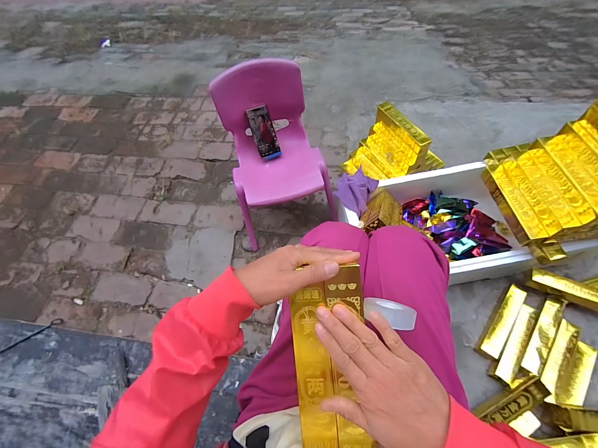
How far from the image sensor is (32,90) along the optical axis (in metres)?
1.486

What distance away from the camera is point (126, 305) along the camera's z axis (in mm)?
940

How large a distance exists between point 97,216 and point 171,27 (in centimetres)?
173.5

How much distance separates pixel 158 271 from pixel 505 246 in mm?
1167

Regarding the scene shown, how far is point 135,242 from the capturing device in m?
1.048

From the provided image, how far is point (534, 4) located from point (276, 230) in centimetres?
245.3

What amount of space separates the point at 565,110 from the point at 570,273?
0.749m

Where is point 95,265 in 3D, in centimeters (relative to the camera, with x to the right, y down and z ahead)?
(-78.9, 16.2, 101.2)

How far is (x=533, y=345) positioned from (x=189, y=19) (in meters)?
2.854

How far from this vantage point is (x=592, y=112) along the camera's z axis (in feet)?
1.866

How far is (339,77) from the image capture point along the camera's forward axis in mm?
1404

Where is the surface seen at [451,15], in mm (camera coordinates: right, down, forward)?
(1114, -1525, 1890)

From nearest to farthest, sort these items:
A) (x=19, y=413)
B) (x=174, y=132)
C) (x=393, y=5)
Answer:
(x=19, y=413) → (x=174, y=132) → (x=393, y=5)

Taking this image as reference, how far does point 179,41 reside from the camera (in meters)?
1.884

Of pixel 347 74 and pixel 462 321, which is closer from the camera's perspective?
pixel 462 321

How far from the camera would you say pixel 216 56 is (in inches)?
65.78

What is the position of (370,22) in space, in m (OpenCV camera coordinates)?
(0.516, -1.454, 1.863)

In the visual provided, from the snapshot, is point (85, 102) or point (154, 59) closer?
point (85, 102)

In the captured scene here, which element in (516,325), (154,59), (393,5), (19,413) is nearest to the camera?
(516,325)

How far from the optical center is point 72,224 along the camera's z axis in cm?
110.3

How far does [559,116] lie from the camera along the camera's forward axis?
1.069 metres

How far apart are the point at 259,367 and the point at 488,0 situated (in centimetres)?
283.1

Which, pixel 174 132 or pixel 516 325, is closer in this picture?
pixel 516 325
